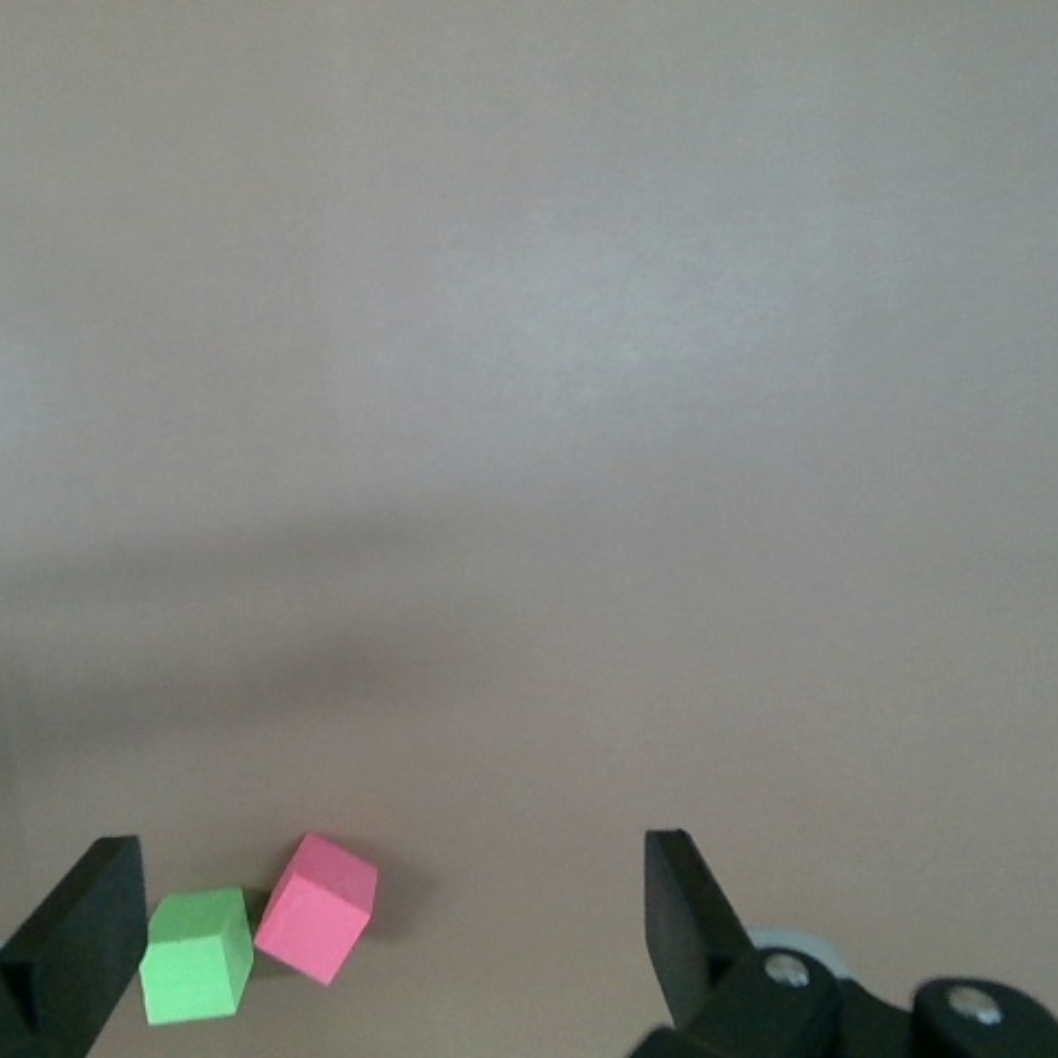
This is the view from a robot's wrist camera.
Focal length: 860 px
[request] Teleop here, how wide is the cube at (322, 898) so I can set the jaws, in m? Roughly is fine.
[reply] Somewhere near 0.06 m.
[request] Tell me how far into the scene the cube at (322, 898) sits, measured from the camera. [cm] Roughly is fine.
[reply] Approximately 56 cm.
